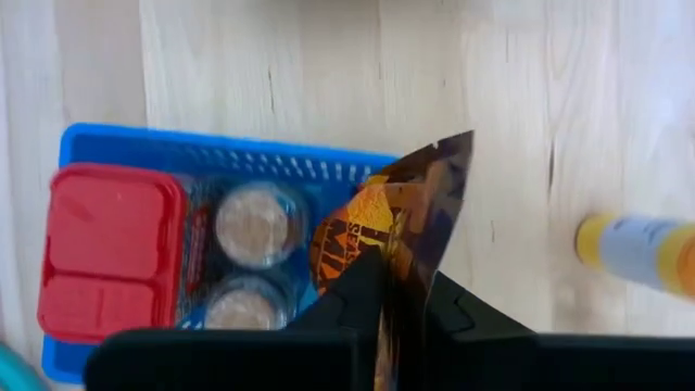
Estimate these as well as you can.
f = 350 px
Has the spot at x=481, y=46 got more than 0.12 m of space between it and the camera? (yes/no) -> yes
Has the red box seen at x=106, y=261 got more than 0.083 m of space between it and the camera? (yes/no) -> yes
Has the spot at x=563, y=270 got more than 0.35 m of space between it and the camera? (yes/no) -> no
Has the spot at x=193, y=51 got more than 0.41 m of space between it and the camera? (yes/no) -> no
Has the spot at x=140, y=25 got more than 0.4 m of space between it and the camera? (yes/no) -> no
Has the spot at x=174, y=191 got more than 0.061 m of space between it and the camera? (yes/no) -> yes
